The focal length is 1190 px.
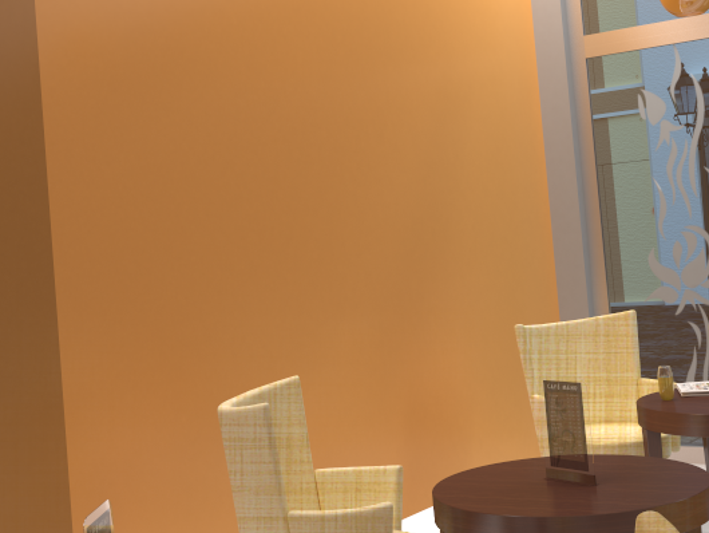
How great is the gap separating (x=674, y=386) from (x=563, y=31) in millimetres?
2602

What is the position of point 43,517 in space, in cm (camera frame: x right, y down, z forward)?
(-107, 86, 416)

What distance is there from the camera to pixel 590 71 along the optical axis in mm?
7364

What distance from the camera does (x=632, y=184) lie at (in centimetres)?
726

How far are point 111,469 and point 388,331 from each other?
6.26 ft

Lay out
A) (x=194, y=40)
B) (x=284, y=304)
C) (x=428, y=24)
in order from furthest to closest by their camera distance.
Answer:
(x=428, y=24) → (x=284, y=304) → (x=194, y=40)

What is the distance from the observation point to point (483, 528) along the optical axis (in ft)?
11.5

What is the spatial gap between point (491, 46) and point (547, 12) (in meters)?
0.64

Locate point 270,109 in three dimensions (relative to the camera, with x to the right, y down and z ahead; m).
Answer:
(-0.37, -0.70, 5.28)

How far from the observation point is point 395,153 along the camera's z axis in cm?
609

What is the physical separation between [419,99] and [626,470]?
2.90 metres

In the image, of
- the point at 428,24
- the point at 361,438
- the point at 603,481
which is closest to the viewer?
the point at 603,481

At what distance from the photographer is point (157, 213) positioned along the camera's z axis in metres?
4.67

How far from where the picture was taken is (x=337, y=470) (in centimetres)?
436

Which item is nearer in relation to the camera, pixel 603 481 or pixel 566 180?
pixel 603 481

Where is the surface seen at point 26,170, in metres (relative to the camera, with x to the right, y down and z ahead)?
(-1.16, -0.34, 4.15)

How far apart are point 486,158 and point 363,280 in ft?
4.82

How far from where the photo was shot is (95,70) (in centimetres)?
444

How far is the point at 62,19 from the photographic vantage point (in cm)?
431

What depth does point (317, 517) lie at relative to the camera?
3.70m

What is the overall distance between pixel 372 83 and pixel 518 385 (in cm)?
212

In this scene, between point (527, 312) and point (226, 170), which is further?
point (527, 312)

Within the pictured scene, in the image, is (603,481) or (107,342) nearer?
(603,481)
